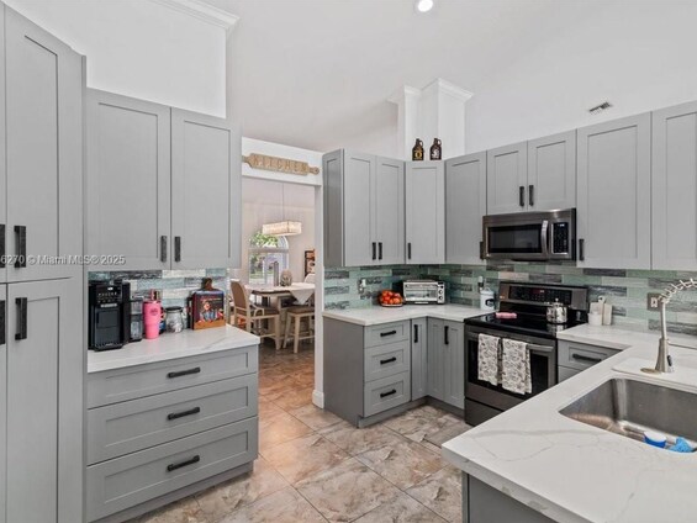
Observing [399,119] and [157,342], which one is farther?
[399,119]

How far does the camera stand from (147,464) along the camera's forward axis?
82.4 inches

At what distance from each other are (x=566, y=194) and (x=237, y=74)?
2.98m

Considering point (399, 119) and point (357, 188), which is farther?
point (399, 119)

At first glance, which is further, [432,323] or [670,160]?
[432,323]

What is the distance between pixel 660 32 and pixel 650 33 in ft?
0.22

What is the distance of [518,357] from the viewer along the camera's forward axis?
2713 mm

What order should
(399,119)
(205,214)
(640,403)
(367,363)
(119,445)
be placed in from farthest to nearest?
1. (399,119)
2. (367,363)
3. (205,214)
4. (119,445)
5. (640,403)

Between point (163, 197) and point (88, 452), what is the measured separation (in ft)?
4.64

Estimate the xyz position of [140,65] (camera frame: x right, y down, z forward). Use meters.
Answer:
(-1.37, -1.29, 2.53)

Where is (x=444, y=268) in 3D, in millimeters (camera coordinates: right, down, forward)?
(1071, 75, 4110)

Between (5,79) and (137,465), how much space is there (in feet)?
6.20

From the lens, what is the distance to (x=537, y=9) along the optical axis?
319 cm

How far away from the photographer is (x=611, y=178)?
2550mm

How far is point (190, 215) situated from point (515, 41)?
338 centimetres

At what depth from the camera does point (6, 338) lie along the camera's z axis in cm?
147

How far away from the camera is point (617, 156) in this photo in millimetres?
2513

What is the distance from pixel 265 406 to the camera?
3.66m

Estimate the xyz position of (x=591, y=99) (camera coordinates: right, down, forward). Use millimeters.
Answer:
(2146, -1430, 3218)

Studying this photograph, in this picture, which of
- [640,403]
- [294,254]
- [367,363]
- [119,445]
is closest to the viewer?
[640,403]

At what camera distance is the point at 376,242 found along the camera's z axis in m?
3.52

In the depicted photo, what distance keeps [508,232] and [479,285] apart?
2.68 feet

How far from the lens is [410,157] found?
3.97 m
